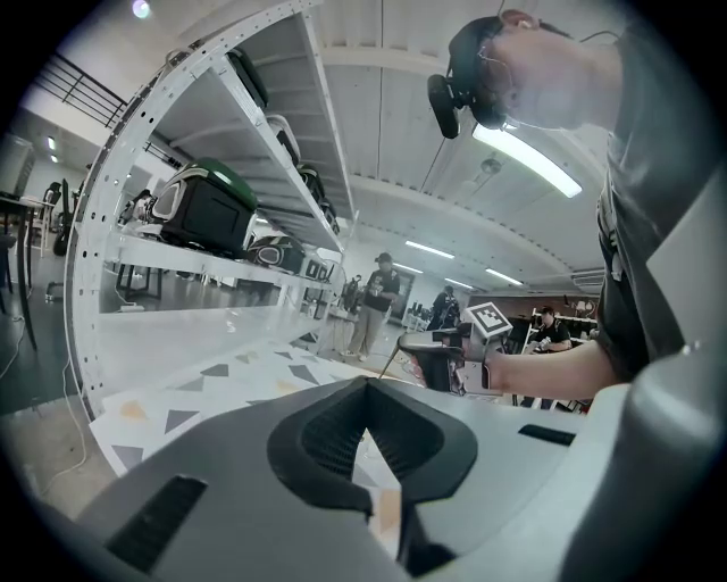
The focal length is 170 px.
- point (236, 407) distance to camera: 10 in
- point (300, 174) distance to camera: 33 in
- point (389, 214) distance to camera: 142 in
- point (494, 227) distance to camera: 101 in
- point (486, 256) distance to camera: 151 in
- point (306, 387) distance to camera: 17 in
